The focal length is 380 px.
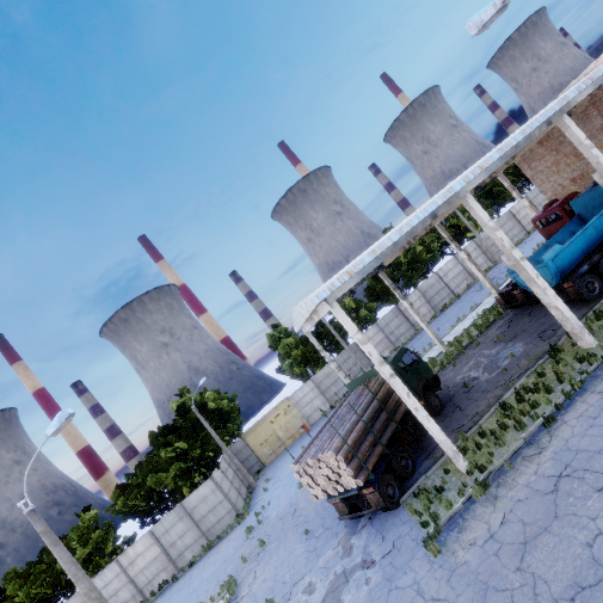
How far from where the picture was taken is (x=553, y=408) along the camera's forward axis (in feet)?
42.0

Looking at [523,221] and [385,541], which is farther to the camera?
[523,221]

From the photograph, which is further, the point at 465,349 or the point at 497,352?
the point at 465,349

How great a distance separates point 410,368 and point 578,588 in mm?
12139

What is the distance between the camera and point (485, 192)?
5058cm

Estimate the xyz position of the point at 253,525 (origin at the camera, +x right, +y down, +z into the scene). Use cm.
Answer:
(-302, 1465, 2533)

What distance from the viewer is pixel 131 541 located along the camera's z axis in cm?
3052

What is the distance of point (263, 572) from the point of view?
728 inches

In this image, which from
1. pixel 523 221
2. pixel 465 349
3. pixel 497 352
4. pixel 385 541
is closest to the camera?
pixel 385 541

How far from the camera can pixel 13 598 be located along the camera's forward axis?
29.4m

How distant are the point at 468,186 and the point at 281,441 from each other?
31.2m

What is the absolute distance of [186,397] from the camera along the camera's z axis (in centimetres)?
4248

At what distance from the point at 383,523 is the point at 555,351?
10.2m

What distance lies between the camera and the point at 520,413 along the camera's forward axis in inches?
547

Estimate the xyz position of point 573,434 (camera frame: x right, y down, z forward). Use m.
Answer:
(8.25, 4.01, 11.10)

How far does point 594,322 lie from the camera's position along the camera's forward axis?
15.6 meters

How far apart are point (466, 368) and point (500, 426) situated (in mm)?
8304

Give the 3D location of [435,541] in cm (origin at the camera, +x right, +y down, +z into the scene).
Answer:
(416, 740, 1162)

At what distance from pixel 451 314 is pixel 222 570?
27.6 meters

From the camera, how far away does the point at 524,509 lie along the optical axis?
10.1 m

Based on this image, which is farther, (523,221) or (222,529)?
(523,221)

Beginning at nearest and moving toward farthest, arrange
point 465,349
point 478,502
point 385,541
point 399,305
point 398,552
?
point 478,502 < point 398,552 < point 385,541 < point 465,349 < point 399,305

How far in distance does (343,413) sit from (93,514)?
986 inches
